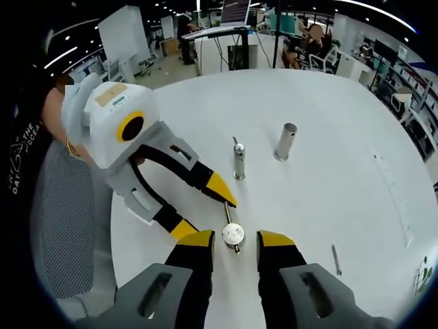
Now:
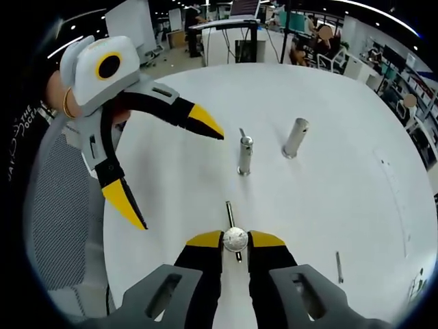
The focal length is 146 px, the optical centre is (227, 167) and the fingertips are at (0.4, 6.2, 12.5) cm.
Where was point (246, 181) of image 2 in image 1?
[241, 185]
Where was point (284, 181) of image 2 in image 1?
[277, 182]
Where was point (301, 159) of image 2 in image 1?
[292, 161]
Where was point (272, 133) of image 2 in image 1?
[264, 136]
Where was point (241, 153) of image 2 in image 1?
[235, 159]
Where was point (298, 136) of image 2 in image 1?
[288, 140]
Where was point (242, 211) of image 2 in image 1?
[239, 211]
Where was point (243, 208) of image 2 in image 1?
[240, 207]
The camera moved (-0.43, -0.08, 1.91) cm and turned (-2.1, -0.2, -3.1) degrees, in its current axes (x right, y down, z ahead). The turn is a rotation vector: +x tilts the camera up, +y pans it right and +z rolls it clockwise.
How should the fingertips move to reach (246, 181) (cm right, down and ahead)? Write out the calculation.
In image 1: (241, 185)
Lens distortion: small
Without the rotation = (241, 185) rotated by (2.1, 0.2, 3.1) degrees = (241, 180)
Parallax in x = 241 − 246 = -5 px, too small to triangulate
Depth ≈ 19.4 cm
Right of the camera = (x − centre x) × depth / focal length = (246 − 227) × 19.4 / 146 = 2.5 cm
Down from the camera = (y − centre y) × depth / focal length = (181 − 167) × 19.4 / 146 = 1.9 cm
From the fingertips = (right, down, depth) − fingertips = (2.5, 1.9, 19.4) − (0.4, 6.2, 12.5) = (2.1, -4.3, 6.9) cm
Between the fingers? no
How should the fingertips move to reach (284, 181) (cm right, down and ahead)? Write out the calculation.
In image 1: (277, 182)
Lens distortion: small
Without the rotation = (277, 182) rotated by (2.1, 0.2, 3.1) degrees = (277, 179)
Parallax in x = 277 − 284 = -7 px, too small to triangulate
Depth ≈ 19.1 cm
Right of the camera ≈ 7.8 cm
Down from the camera ≈ 1.9 cm
From the fingertips = (right, down, depth) − fingertips = (7.8, 1.9, 19.1) − (0.4, 6.2, 12.5) = (7.4, -4.3, 6.6) cm
Between the fingers? no
